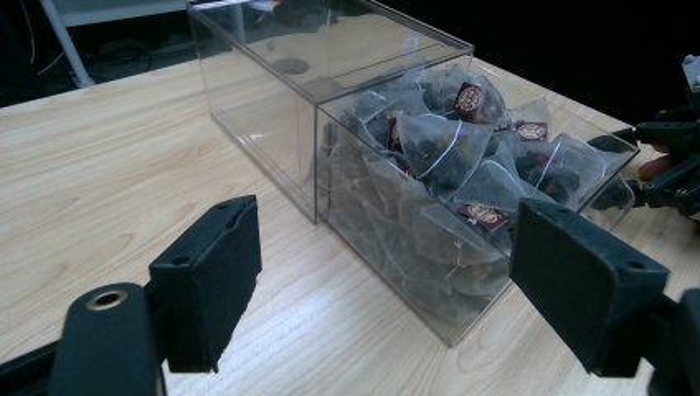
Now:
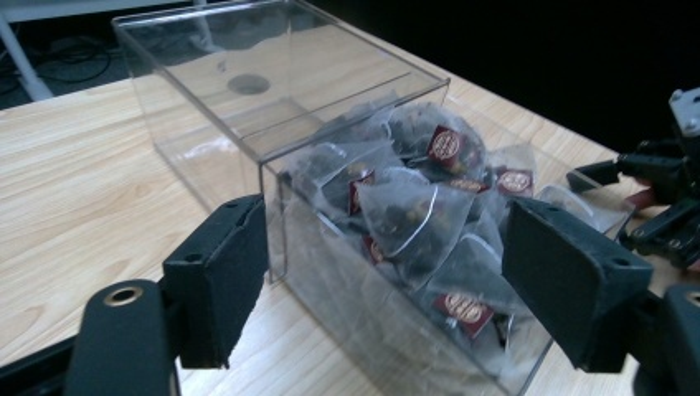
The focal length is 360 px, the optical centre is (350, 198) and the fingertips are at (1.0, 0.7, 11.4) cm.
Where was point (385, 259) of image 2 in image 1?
[417, 179]
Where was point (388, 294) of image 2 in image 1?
[421, 204]
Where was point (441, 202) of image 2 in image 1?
[465, 134]
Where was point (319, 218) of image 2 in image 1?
[363, 148]
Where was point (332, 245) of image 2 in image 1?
[374, 168]
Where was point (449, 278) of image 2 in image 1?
[471, 193]
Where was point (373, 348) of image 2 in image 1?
[406, 264]
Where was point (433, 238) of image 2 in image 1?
[458, 163]
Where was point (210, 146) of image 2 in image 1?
[261, 115]
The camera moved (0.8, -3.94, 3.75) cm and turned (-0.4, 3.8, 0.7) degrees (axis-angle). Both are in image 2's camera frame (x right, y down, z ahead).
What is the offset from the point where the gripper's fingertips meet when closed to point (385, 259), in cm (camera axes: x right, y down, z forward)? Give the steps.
Same point in image 1: (417, 179)
Lens distortion: small
Corrected for the turn = (417, 179) rotated by (0.4, -3.8, -0.7) degrees = (392, 176)
Shift in y = 176 - 259 = -83 px
Pixels from centre = 176 - 198 = -22 px
Depth = (focal length × move down - pixels from centre × move ahead) / shift = (360 × (-3.94) - (-22) × 3.75) / (-83) = (-1418.4 - (-82.5)) / (-83) = -1335.9 / (-83) = 16.1 cm
Right of the camera = (x - centre x) × depth / focal length = (385 - 350) × 16.1 / 360 = 1.6 cm
Down from the camera = (y - centre y) × depth / focal length = (259 - 198) × 16.1 / 360 = 2.7 cm
Offset = (right, down, depth) - fingertips = (1.6, 2.7, 16.1) - (1.0, 0.7, 11.4) = (0.6, 2.0, 4.7) cm
Between the fingers? no
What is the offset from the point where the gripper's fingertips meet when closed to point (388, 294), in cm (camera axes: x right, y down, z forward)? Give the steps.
Same point in image 1: (421, 204)
Lens distortion: small
Corrected for the turn = (421, 204) rotated by (0.4, -3.8, -0.7) degrees = (397, 201)
Shift in y = 201 - 294 = -93 px
Pixels from centre = 201 - 198 = 3 px
Depth = (focal length × move down - pixels from centre × move ahead) / shift = (360 × (-3.94) - 3 × 3.75) / (-93) = (-1418.4 - 11.25) / (-93) = -1429.65 / (-93) = 15.4 cm
Right of the camera = (x - centre x) × depth / focal length = (388 - 350) × 15.4 / 360 = 1.6 cm
Down from the camera = (y - centre y) × depth / focal length = (294 - 198) × 15.4 / 360 = 4.1 cm
Offset = (right, down, depth) - fingertips = (1.6, 4.1, 15.4) - (1.0, 0.7, 11.4) = (0.6, 3.4, 4.0) cm
Between the fingers? no
